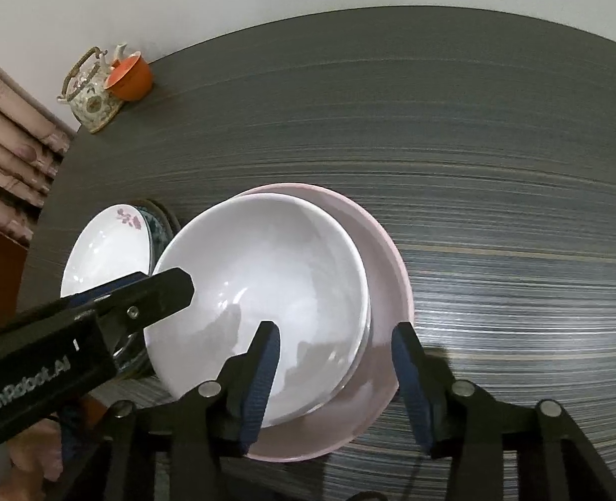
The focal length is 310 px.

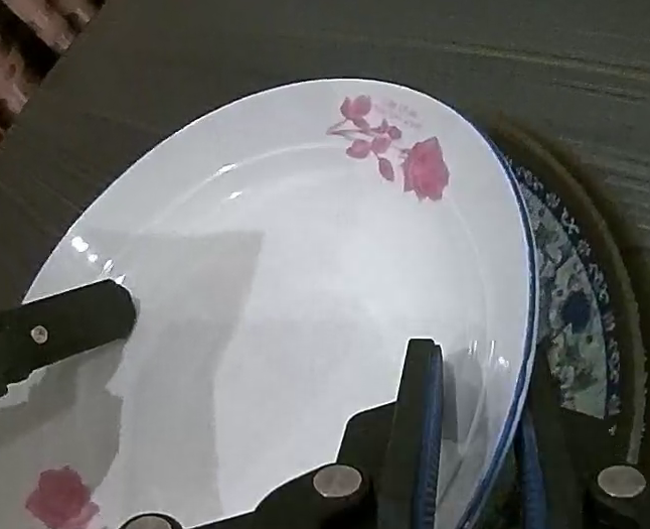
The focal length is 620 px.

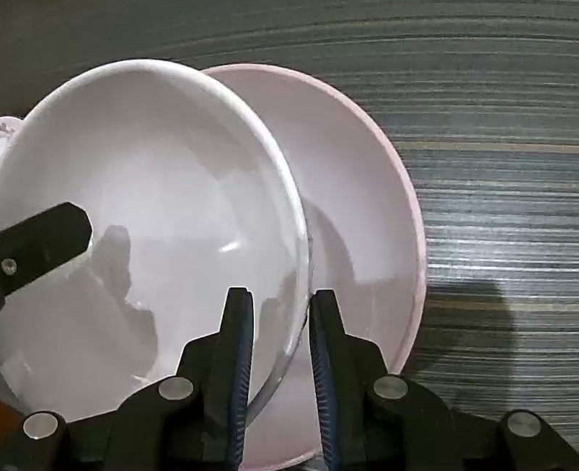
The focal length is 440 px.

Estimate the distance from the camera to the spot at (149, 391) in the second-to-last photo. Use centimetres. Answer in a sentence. The distance from the camera to the spot at (149, 391) in the second-to-last photo is 18.4 centimetres.
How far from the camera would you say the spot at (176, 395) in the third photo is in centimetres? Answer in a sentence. The range from the camera to the spot at (176, 395) in the third photo is 7.8 centimetres.
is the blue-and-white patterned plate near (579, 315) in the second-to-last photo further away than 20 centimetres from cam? Nope
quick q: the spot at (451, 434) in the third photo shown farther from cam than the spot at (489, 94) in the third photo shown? Nope
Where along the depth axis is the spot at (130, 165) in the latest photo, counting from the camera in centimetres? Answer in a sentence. The range from the camera to the spot at (130, 165) in the latest photo is 15.7 centimetres.
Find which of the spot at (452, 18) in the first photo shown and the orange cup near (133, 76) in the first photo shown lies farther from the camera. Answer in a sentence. Checking the spot at (452, 18) in the first photo shown against the orange cup near (133, 76) in the first photo shown, the farther from the camera turns out to be the orange cup near (133, 76) in the first photo shown.
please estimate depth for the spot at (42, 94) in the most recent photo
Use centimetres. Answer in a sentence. The distance from the camera to the spot at (42, 94) in the most recent photo is 32.1 centimetres.
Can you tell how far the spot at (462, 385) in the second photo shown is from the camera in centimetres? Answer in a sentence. From where the picture was taken, the spot at (462, 385) in the second photo shown is about 12.1 centimetres away.
